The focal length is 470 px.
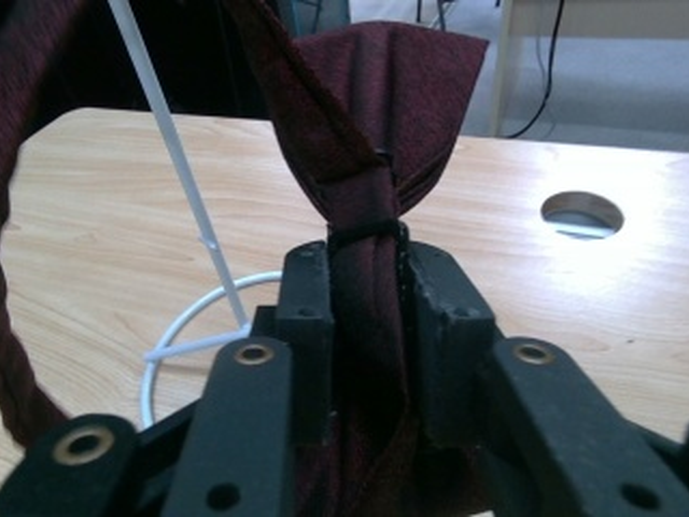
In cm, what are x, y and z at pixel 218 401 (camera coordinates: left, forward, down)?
(1.6, 6.1, 1.9)

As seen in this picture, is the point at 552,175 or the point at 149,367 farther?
the point at 552,175

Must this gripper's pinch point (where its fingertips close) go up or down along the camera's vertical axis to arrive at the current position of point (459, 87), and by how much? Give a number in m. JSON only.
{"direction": "up", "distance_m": 0.045}

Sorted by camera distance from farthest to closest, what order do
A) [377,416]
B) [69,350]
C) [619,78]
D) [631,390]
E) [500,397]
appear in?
[619,78]
[69,350]
[631,390]
[377,416]
[500,397]

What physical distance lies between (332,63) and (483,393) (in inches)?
3.06

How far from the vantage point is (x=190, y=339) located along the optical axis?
27.6cm

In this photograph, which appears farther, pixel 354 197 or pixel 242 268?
pixel 242 268

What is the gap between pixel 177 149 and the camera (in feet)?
0.565

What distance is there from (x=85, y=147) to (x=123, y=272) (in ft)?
0.716

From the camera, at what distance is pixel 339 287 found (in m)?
0.093

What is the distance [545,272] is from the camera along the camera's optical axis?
0.923ft

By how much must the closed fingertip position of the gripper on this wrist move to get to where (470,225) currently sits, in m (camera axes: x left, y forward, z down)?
(-0.079, 0.205, -0.029)

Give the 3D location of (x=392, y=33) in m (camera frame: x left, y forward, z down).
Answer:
(-0.011, 0.106, -0.051)

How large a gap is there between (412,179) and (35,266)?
0.344 meters

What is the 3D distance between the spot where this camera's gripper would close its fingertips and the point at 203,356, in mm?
182

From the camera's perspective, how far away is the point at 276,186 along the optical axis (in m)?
0.375

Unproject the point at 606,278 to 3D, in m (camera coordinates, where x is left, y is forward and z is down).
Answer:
(-0.150, 0.273, 0.012)

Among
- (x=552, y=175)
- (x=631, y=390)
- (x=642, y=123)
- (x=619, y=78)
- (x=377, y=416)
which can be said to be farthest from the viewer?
(x=619, y=78)

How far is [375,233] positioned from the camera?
0.096 metres

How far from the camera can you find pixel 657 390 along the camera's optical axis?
223 mm

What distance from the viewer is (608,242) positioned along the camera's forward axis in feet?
0.958

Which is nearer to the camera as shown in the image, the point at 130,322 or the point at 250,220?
the point at 130,322

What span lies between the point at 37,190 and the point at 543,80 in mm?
1459

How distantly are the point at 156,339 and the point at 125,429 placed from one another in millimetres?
236

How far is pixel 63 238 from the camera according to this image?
363 mm

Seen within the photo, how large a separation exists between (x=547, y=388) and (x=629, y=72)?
2.054 metres

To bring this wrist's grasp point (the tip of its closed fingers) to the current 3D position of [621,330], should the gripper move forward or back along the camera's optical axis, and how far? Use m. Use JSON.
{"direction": "forward", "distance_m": 0.135}
